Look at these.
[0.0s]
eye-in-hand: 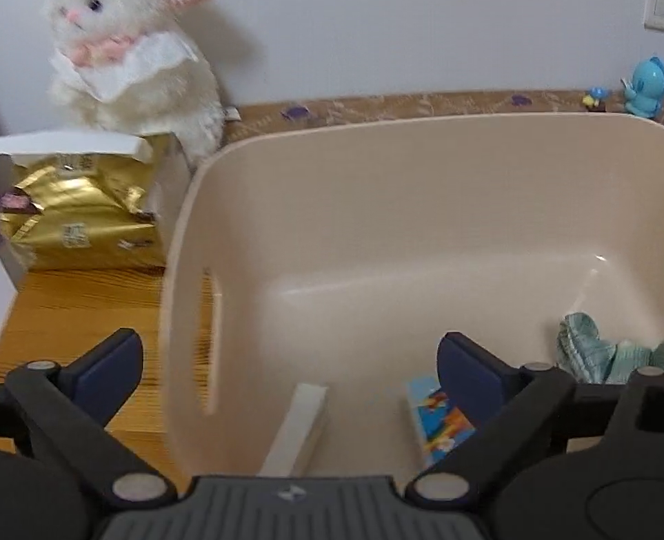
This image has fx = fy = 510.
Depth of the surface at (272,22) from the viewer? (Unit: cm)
47.9

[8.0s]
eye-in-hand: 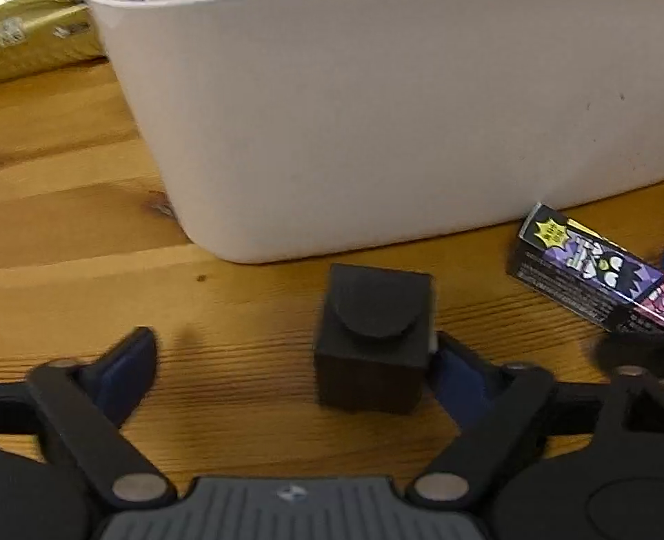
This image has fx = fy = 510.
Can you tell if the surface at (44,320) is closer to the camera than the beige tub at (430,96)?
nope

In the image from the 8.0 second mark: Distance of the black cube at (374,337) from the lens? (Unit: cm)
13.7

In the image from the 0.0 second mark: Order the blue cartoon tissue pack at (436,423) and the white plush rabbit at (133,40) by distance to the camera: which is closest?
blue cartoon tissue pack

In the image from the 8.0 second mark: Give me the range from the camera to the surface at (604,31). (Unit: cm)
12.4

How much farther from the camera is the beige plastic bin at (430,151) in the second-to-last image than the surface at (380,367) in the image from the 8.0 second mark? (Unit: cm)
15.8

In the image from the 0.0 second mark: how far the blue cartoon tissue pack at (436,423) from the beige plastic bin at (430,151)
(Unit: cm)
15.6

